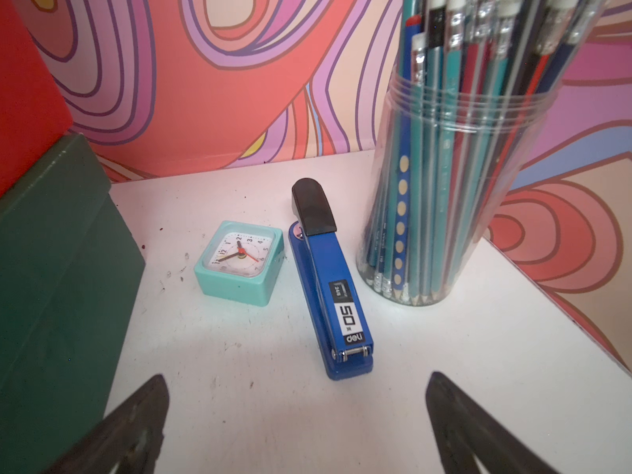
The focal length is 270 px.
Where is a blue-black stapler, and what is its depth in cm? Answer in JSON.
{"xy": [345, 341], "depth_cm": 16.4}
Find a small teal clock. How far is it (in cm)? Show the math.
Position in the image: (237, 269)
Endpoints: (231, 300), (247, 223)
Size in the image = sqrt((247 - 231)**2 + (300 - 223)**2) = 79 px
True size ~ 6.5 cm
Distance from the camera = focal length * true size / size in the image = 270 * 6.5 / 79 = 22.2 cm
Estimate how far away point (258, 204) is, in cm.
31.5
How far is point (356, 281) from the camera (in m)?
0.239
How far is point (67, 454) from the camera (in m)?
0.063
